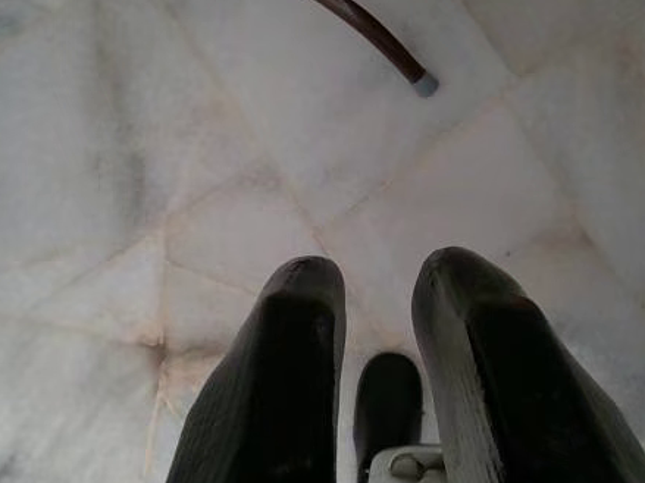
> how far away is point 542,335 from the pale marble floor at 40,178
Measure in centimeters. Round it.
76cm
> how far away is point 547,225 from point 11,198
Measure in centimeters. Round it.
63cm
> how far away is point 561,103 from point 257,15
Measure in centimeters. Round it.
38cm
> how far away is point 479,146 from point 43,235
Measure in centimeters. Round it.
52cm
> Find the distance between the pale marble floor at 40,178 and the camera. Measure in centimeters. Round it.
73cm
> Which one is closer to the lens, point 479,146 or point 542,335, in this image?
point 542,335
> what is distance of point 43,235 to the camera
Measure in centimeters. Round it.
72cm
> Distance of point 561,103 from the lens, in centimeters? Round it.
69cm
